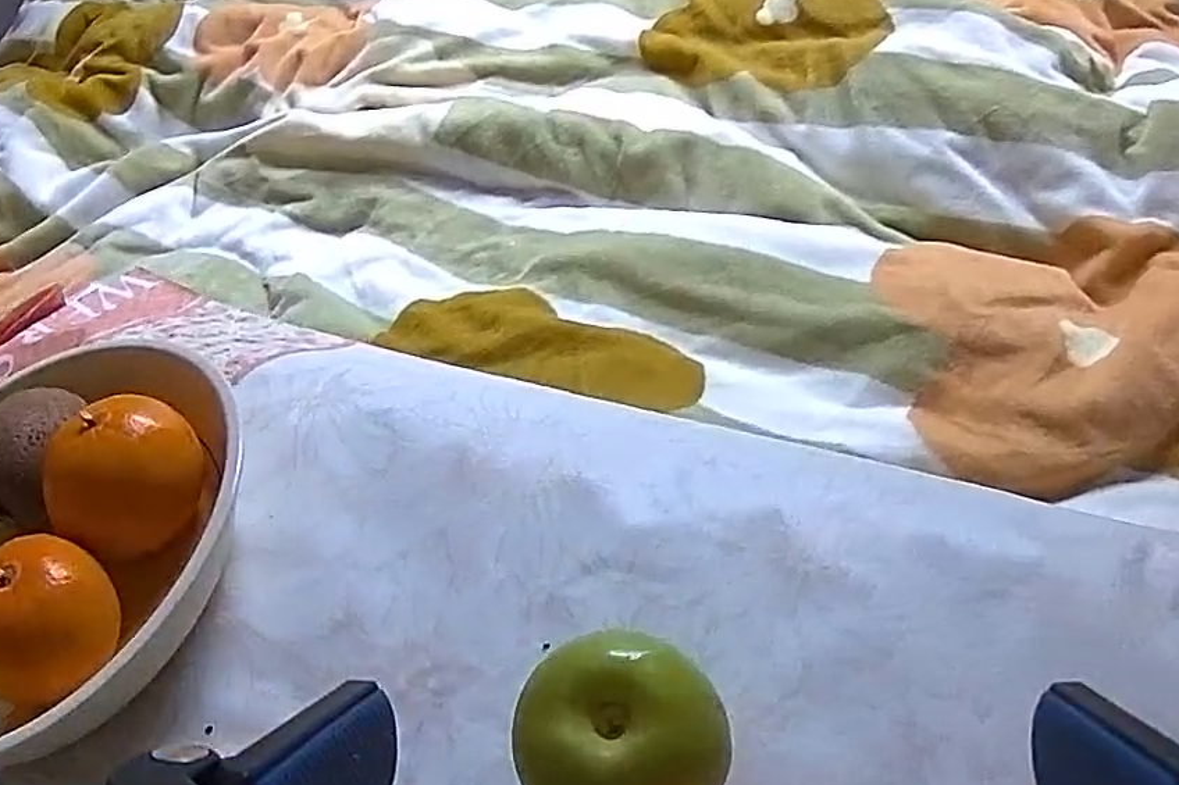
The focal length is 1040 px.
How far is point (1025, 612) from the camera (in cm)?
29.0
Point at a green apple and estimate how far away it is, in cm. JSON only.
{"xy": [618, 724], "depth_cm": 23.8}
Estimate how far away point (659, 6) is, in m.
0.98
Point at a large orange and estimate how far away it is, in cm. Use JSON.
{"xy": [123, 467], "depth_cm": 31.1}
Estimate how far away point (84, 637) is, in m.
0.28
